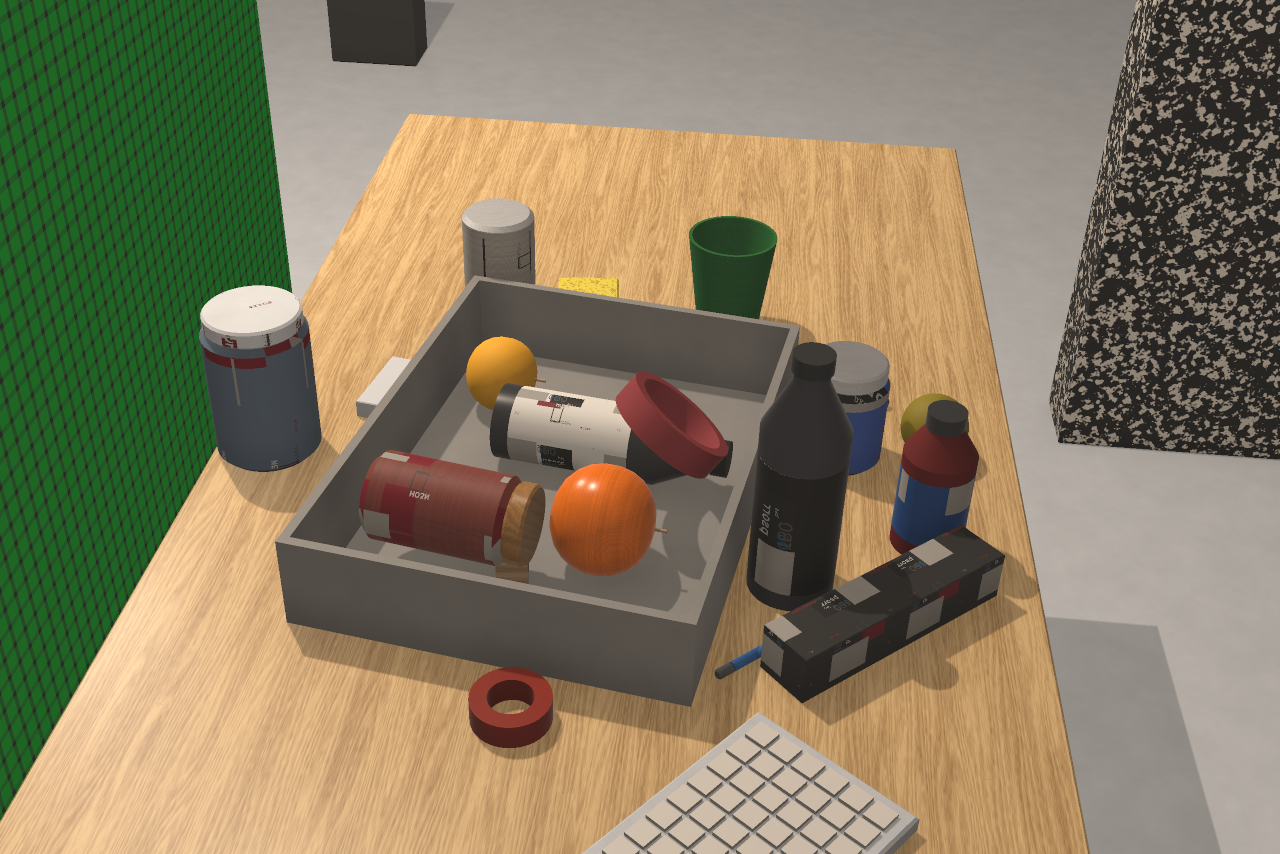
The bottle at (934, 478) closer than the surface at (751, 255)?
yes
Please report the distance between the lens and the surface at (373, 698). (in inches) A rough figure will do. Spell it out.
forty inches
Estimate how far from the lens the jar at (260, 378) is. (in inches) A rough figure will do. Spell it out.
forty-six inches
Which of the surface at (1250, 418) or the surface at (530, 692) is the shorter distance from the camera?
the surface at (530, 692)
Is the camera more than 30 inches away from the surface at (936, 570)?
yes
